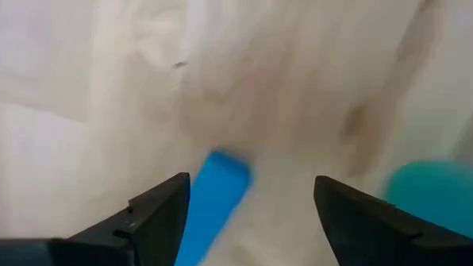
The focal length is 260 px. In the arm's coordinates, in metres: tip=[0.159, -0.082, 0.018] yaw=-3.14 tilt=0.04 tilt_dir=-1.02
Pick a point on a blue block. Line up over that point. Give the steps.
Blue block: pixel (212, 210)
Spot straight below the gripper: (250, 162)
Error right in the picture ≈ -0.021 m
Error up in the picture ≈ -0.026 m
Picture right, in the arm's axes = (cos(yaw), sin(yaw)) = (cos(-3.14), sin(-3.14)) = (-1.000, -0.002)
Picture up, in the arm's axes = (-sin(yaw), cos(yaw)) = (0.002, -1.000)
Move = error right × picture right + error up × picture up = -0.021 × (-1.000, -0.002) + (-0.026) × (0.002, -1.000) = (0.021, 0.026) m
Target = tip + move = (0.159, -0.082) + (0.021, 0.026) = (0.180, -0.056) m
Length of the move = √(0.021² + 0.026²) = 0.033 m
Lined up already (within 0.02 m)? 0.033 ≥ 0.02, so no
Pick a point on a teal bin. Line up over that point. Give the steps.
Teal bin: pixel (440, 194)
Spot straight below the gripper: (250, 162)
Error right in the picture ≈ 0.104 m
Error up in the picture ≈ -0.017 m
Picture right, in the arm's axes = (cos(yaw), sin(yaw)) = (cos(-3.14), sin(-3.14)) = (-1.000, -0.002)
Picture up, in the arm's axes = (-sin(yaw), cos(yaw)) = (0.002, -1.000)
Move = error right × picture right + error up × picture up = 0.104 × (-1.000, -0.002) + (-0.017) × (0.002, -1.000) = (-0.104, 0.017) m
Target = tip + move = (0.159, -0.082) + (-0.104, 0.017) = (0.055, -0.065) m
Length of the move = √((-0.104)² + 0.017²) = 0.105 m
Lined up already (within 0.02 m)? 0.105 ≥ 0.02, so no
